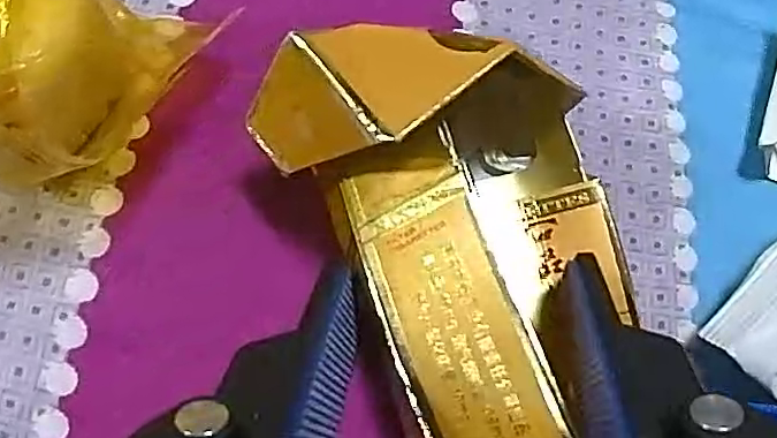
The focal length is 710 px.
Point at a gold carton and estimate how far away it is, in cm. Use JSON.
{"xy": [439, 146], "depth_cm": 11.7}
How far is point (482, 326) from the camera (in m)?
0.106
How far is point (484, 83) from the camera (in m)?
0.123
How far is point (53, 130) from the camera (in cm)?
11.0
